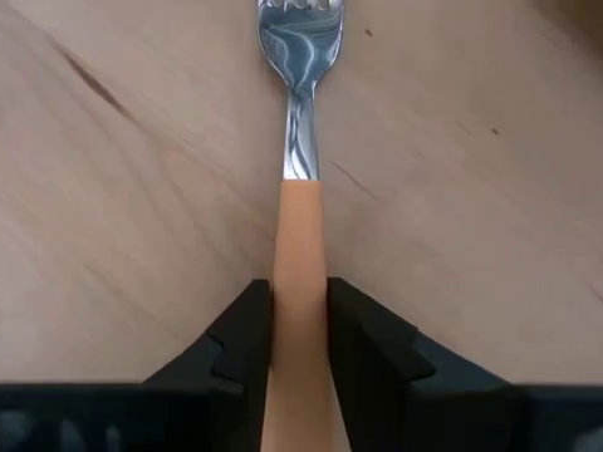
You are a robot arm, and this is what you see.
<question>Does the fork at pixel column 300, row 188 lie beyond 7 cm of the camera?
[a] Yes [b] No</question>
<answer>[a] Yes</answer>
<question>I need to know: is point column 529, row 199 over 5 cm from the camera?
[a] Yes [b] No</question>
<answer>[a] Yes</answer>
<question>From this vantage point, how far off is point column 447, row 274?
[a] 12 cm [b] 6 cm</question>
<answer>[a] 12 cm</answer>
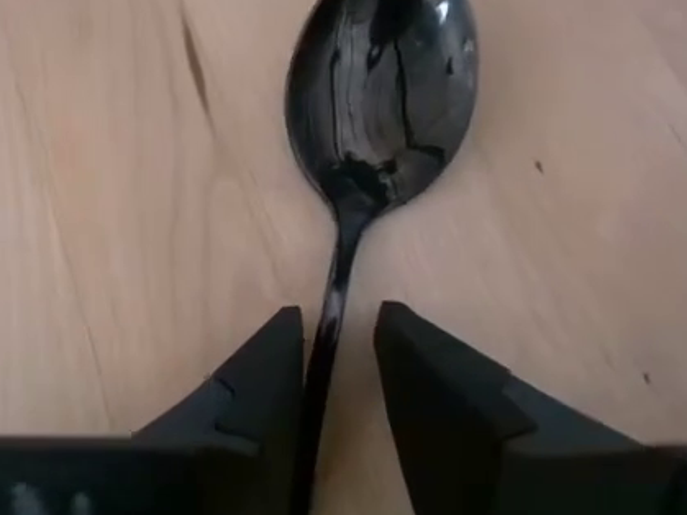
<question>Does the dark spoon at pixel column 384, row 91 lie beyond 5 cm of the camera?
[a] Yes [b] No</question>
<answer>[a] Yes</answer>
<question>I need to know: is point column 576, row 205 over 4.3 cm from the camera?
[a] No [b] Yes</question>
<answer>[b] Yes</answer>
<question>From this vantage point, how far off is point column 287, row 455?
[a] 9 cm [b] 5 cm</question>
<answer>[a] 9 cm</answer>
